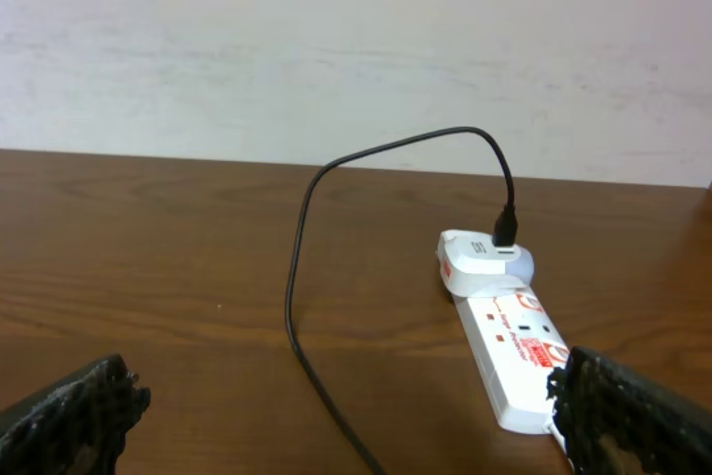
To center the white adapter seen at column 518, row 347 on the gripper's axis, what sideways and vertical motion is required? It's 12.4 cm right and 12.2 cm down in the gripper's frame.
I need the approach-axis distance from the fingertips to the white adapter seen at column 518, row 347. Around 16.5 cm forward.
